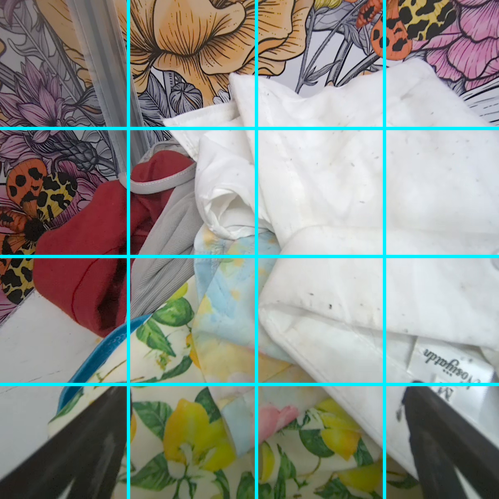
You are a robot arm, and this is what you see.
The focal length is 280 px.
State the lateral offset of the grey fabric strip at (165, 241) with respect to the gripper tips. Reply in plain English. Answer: 7.2cm left, approximately.
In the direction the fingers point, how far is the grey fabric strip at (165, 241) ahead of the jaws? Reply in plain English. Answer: 11.8cm in the pointing direction.
